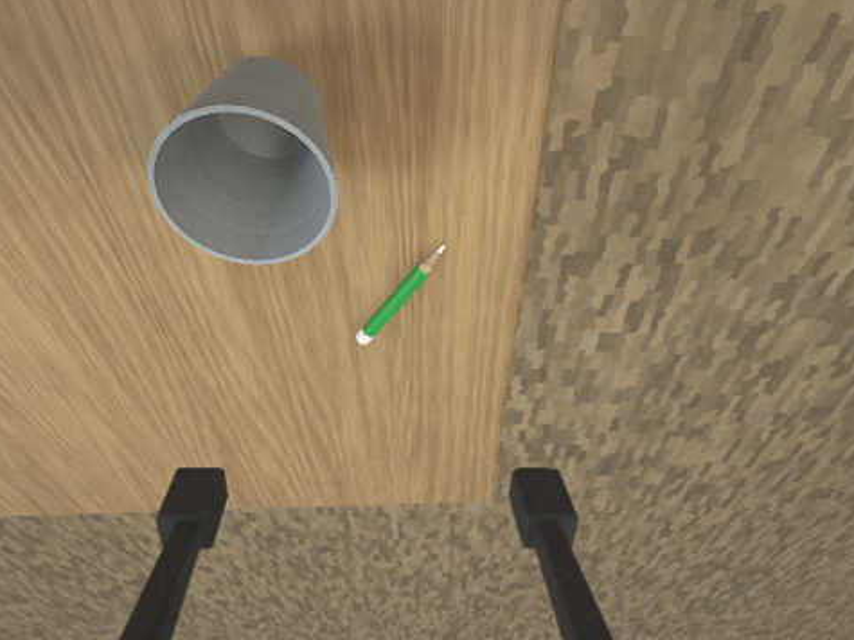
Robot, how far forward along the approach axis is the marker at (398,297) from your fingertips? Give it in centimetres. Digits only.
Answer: 26.5
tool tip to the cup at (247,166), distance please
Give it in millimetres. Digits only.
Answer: 239
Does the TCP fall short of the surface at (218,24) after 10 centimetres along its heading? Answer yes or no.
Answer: Yes.
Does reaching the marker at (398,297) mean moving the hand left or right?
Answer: right
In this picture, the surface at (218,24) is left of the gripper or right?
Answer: left
